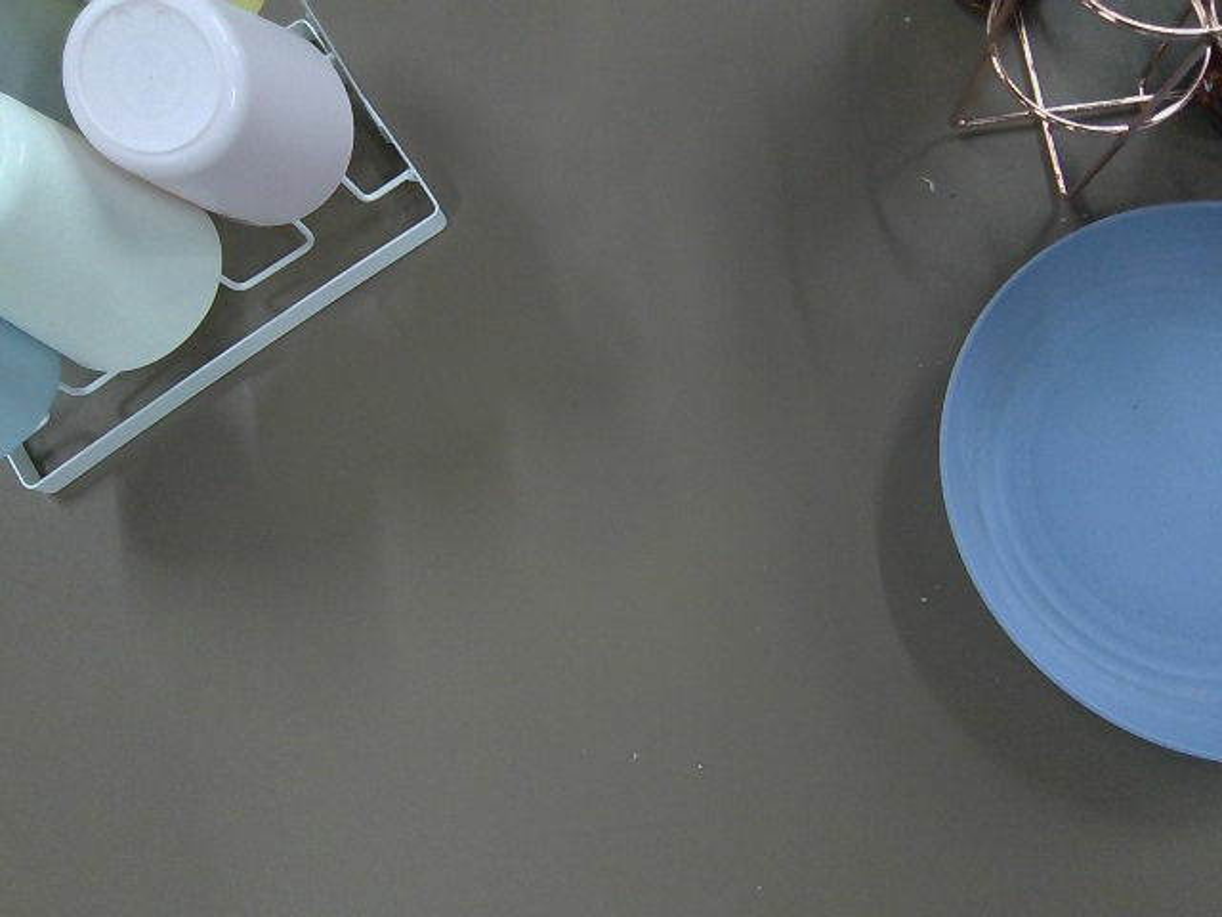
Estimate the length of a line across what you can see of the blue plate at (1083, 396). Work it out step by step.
Actual span ≈ 19.3 cm
Edges: (1081, 230), (1081, 702)
Apparent span = 702 − 230 = 472 px
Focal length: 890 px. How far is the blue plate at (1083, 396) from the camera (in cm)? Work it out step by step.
Depth = focal length × actual span ÷ apparent span = 890 × 19.3 ÷ 472 = 36.4 cm
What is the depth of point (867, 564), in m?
0.379
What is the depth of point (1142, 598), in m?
0.366
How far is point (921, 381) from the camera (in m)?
0.392
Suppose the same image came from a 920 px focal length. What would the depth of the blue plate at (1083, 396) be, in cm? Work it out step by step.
Depth = focal length × actual span ÷ apparent span = 920 × 19.3 ÷ 472 = 37.6 cm
